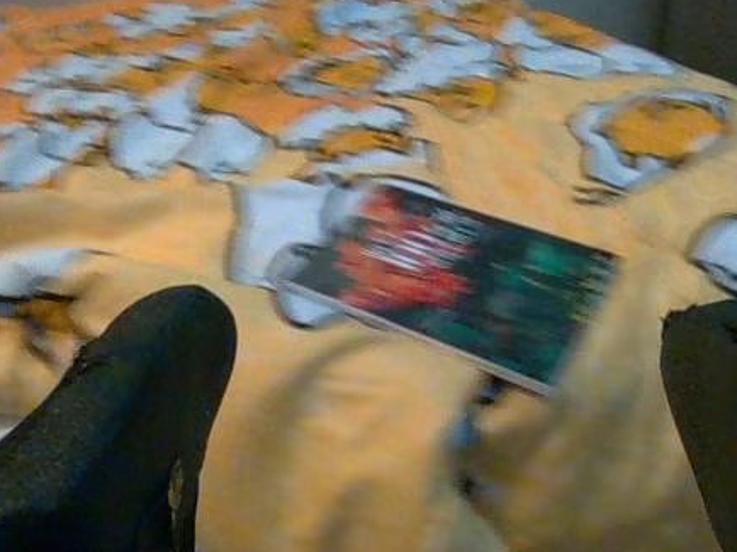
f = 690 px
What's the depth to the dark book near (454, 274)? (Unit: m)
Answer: The camera is 0.478 metres from the dark book near (454, 274).
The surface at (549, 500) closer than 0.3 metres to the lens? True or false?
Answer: false
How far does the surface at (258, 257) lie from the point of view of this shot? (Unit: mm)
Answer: The surface at (258, 257) sits about 518 millimetres away.
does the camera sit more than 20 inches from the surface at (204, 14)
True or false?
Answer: true
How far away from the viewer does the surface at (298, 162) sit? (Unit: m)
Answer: I'd say 0.666 metres.
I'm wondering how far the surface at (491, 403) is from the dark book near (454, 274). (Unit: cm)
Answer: Approximately 10.6 centimetres.
